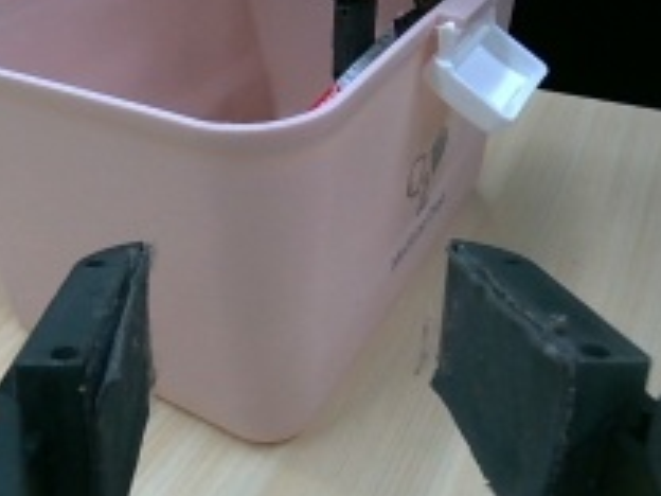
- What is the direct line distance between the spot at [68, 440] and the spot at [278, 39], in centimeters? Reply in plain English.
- The distance is about 35.4 centimeters.
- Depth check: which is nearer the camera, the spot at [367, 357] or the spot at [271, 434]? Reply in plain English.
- The spot at [271, 434] sits closer.
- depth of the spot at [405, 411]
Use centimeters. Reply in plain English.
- It's 25.7 centimeters away.
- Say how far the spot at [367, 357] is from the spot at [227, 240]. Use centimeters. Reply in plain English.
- I'd say 11.5 centimeters.
